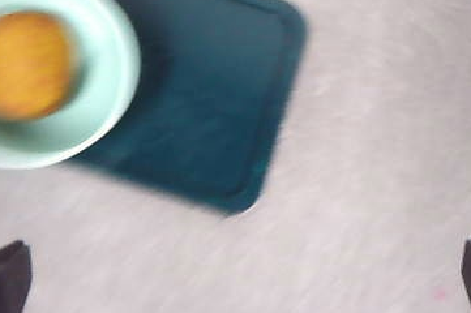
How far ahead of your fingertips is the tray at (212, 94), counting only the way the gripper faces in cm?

28.8 cm.

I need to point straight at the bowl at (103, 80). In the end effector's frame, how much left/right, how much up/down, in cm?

9.3 cm to the left, 4.3 cm down.

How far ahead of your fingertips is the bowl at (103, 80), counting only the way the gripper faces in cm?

25.9 cm.

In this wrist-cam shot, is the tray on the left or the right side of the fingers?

Left.

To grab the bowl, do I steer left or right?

Left.

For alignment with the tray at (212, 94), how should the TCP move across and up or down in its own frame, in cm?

2.5 cm to the left, 6.3 cm down.

